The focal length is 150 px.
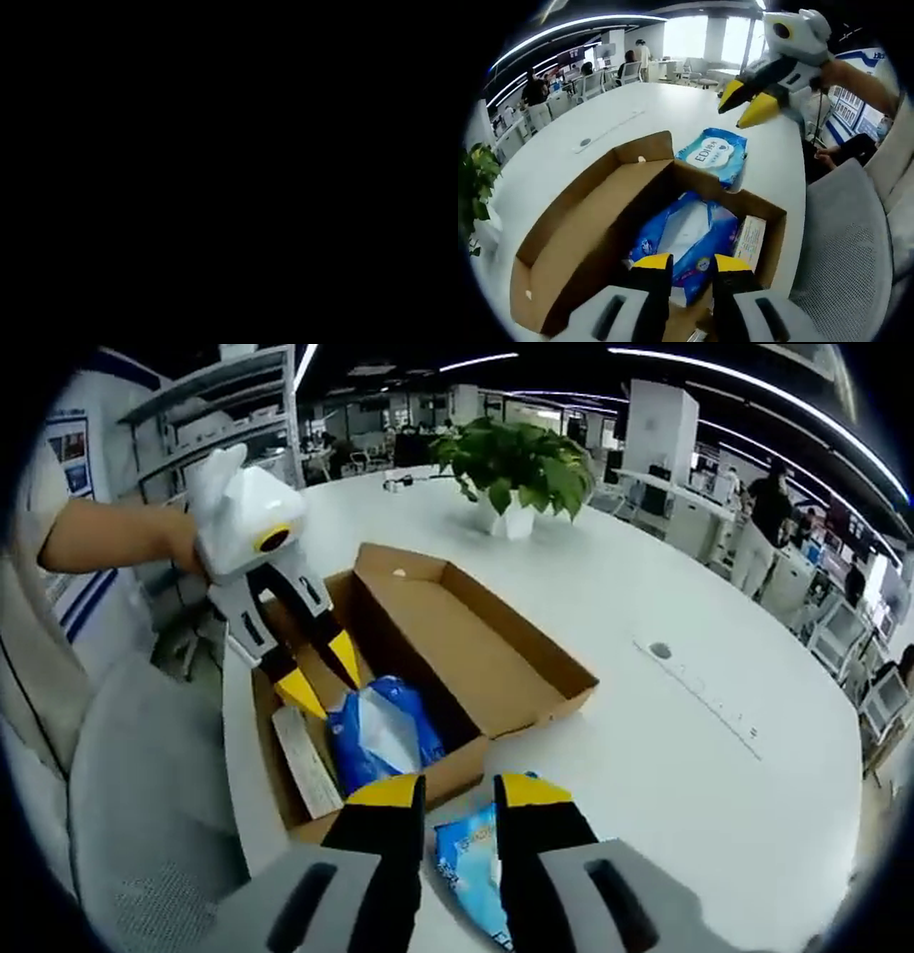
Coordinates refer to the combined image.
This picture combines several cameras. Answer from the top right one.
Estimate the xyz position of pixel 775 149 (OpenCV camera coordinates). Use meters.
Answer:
(0.241, -0.105, 0.383)

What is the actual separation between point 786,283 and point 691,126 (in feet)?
1.455

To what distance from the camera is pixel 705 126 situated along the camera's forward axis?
0.426 m

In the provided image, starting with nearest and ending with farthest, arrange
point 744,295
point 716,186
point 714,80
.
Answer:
point 744,295, point 716,186, point 714,80

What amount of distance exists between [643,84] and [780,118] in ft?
2.903

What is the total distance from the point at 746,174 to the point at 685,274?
0.238 m

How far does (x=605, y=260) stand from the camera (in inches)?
4.87

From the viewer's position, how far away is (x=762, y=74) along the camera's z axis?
13.0 centimetres

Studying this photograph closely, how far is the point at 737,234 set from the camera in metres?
0.168

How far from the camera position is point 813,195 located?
273mm

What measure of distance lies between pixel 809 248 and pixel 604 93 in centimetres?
122.4

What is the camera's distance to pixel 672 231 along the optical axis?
0.525 feet

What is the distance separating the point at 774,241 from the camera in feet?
0.454

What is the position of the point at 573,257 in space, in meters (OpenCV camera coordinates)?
(-0.112, 0.067, 0.095)

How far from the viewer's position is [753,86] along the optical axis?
0.141 m

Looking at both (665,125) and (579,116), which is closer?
(665,125)

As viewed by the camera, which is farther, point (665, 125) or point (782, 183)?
point (665, 125)
